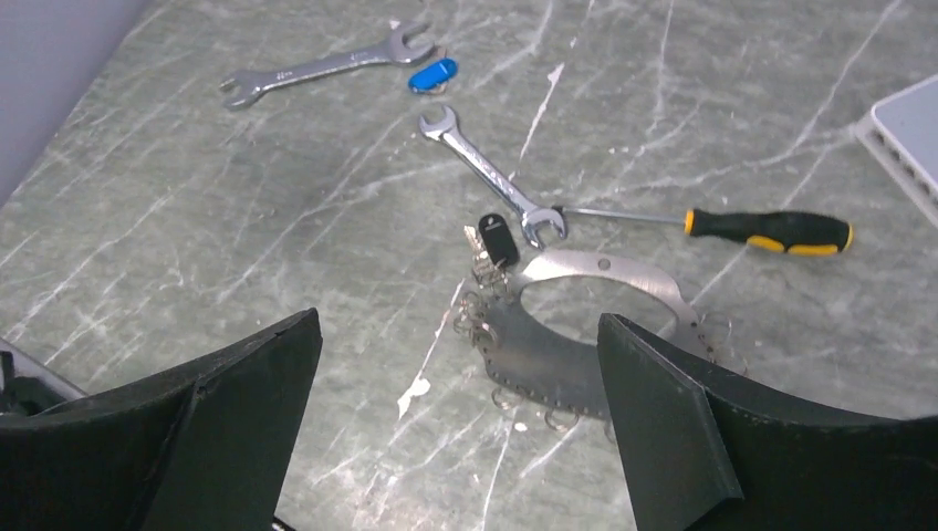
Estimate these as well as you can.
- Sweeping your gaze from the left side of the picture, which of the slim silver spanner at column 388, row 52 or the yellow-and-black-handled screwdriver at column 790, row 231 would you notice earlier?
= the slim silver spanner
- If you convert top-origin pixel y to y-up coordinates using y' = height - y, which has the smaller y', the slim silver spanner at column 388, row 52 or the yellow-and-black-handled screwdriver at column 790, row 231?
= the yellow-and-black-handled screwdriver
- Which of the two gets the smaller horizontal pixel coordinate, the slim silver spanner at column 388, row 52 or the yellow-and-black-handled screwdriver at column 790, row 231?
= the slim silver spanner
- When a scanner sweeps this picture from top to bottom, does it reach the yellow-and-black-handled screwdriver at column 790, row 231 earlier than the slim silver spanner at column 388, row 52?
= no
